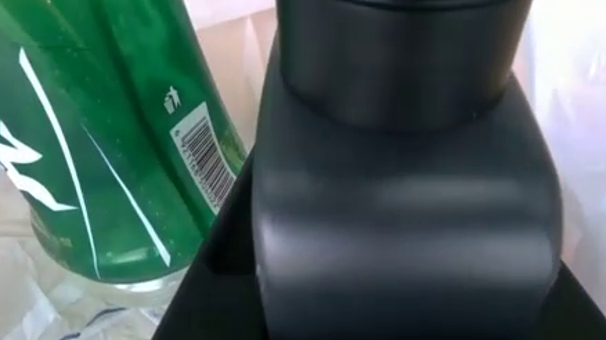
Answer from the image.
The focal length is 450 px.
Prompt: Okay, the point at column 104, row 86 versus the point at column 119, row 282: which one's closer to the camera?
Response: The point at column 104, row 86

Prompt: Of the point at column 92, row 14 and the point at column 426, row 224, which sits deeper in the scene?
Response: The point at column 92, row 14

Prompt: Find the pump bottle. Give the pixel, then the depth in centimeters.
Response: Not visible

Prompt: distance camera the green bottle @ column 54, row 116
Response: 10.7 cm

